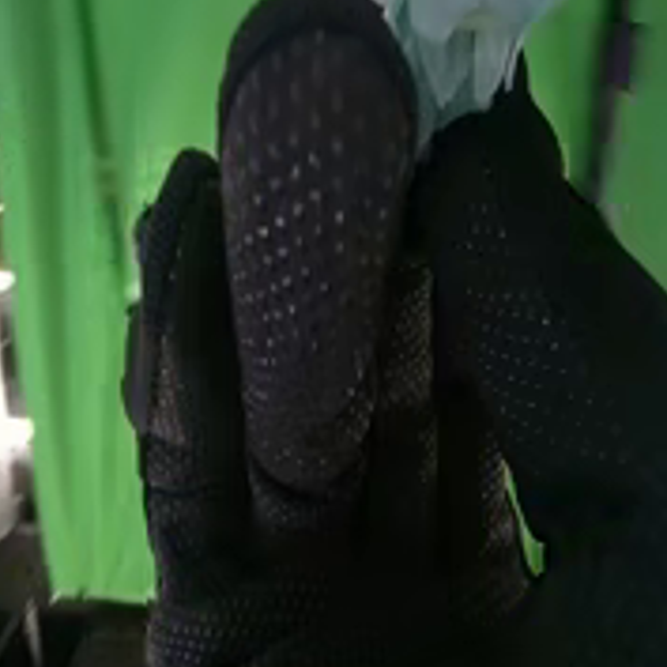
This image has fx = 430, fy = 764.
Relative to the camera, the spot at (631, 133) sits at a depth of 1.010 meters.
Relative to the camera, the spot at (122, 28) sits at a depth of 1.060 meters.
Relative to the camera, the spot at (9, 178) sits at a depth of 1.102 meters.
